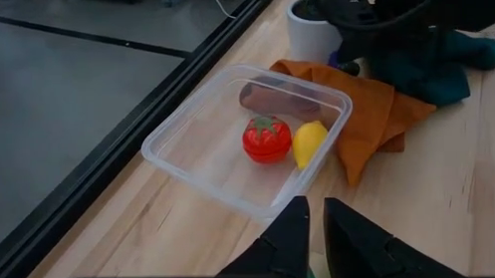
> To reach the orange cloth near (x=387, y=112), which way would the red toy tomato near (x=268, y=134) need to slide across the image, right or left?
Right
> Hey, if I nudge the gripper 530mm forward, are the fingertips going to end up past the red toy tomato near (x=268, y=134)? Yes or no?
Yes
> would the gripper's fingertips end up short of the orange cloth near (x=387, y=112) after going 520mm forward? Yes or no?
No
